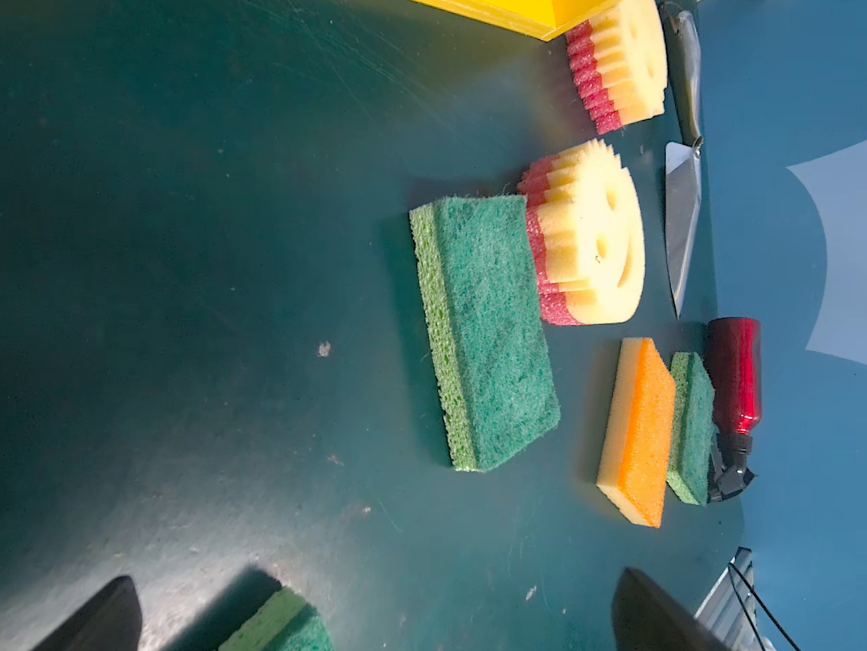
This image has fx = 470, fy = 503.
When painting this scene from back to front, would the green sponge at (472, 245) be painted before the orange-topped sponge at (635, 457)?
no
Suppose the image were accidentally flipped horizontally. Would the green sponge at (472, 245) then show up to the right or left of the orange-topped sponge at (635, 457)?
right
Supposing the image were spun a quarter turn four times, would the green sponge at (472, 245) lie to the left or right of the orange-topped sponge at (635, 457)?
left
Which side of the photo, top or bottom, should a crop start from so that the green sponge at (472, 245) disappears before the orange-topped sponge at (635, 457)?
top
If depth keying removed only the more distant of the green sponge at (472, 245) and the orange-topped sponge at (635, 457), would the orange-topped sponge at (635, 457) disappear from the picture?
yes
